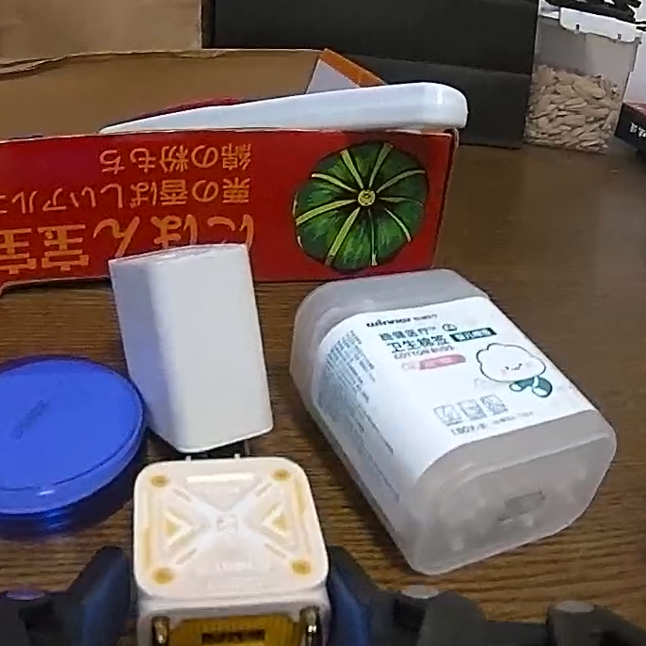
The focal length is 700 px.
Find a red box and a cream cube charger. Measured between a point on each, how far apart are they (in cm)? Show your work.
Red box: pixel (4, 223), depth ≈ 27.0 cm
Cream cube charger: pixel (227, 572), depth ≈ 13.2 cm
Offset in the image plane ≈ 13.6 cm
Depth offset = 27.0 − 13.2 = 13.8 cm
Straight-line distance = √(offset in the image plane² + depth offset²) = √(13.6² + 13.8²) = 19.4 cm
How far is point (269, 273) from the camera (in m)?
0.30
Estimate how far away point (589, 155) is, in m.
0.53
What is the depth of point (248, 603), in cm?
12.7
